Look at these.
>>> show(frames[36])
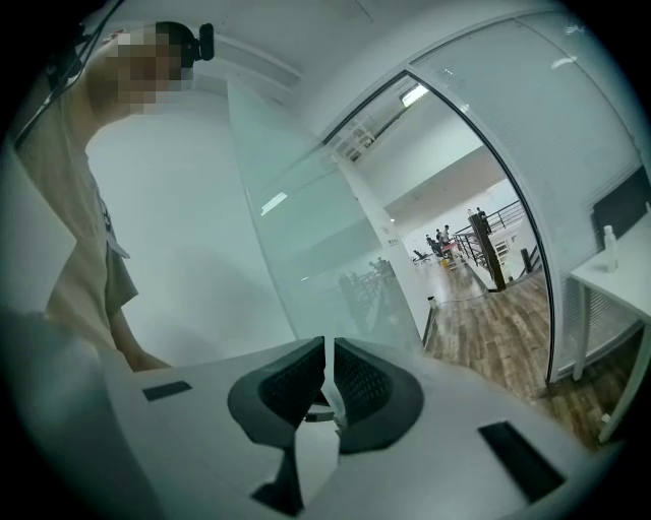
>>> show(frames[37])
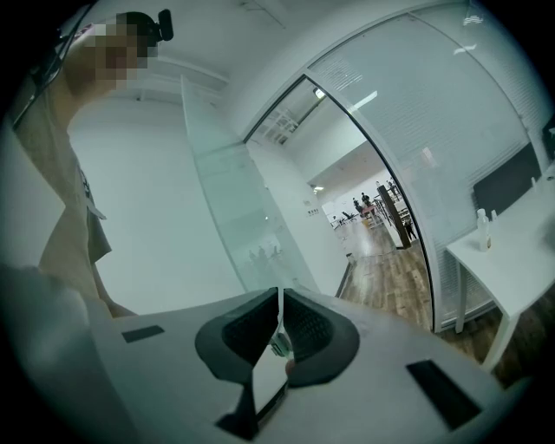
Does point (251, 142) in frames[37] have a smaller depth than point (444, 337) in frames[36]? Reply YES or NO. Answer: NO
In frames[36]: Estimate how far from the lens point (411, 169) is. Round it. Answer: 2.1 metres
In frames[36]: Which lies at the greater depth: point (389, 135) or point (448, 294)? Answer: Point (448, 294)
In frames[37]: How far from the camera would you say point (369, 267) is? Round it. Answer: 2.1 metres
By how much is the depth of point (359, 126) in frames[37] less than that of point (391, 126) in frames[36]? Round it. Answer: 1.5 metres
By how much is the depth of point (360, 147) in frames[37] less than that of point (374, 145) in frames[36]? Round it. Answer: 0.3 metres
